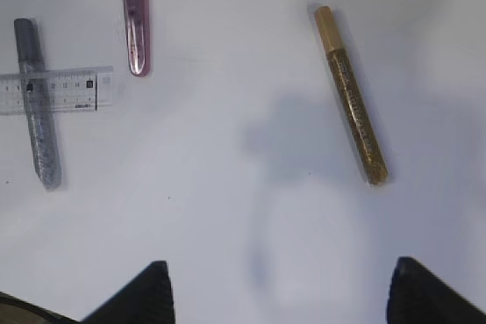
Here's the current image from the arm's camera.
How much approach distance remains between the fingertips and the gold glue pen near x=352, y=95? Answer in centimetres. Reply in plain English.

The approach-axis offset between the TCP and the gold glue pen near x=352, y=95 is 19.2 centimetres.

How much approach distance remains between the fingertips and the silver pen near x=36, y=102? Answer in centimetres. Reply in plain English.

The approach-axis offset between the TCP and the silver pen near x=36, y=102 is 21.7 centimetres.

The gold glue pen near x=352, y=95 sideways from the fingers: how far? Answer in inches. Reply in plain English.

Centering the tool tip on the gold glue pen near x=352, y=95 calls for a sideways translation of 2.1 inches to the right.

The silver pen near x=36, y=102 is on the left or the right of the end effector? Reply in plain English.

The silver pen near x=36, y=102 is positioned to the gripper's left.

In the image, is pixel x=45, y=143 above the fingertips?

Yes.

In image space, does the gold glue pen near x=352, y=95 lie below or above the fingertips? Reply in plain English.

The gold glue pen near x=352, y=95 appears above the fingertips in the image.

